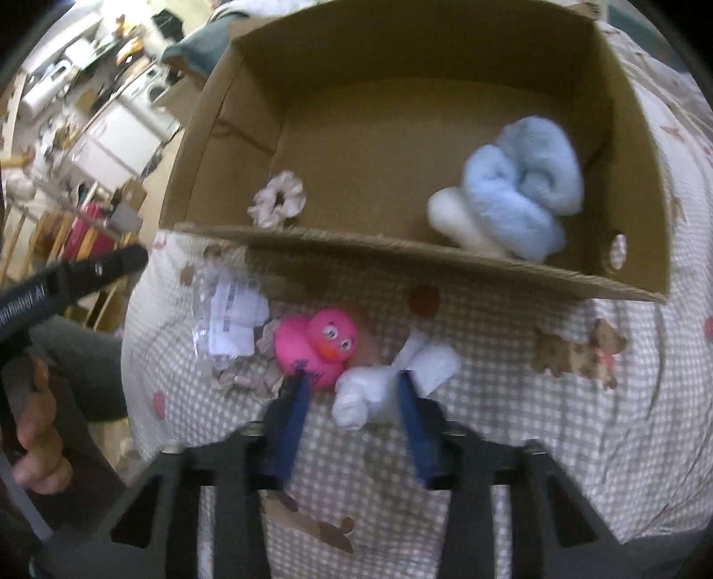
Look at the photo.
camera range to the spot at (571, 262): 137 millimeters.
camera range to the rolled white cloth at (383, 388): 124 millimeters.
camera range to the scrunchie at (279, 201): 216 millimeters.
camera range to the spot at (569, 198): 104 millimeters.
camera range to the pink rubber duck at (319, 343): 134 millimeters.
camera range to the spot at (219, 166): 181 millimeters.
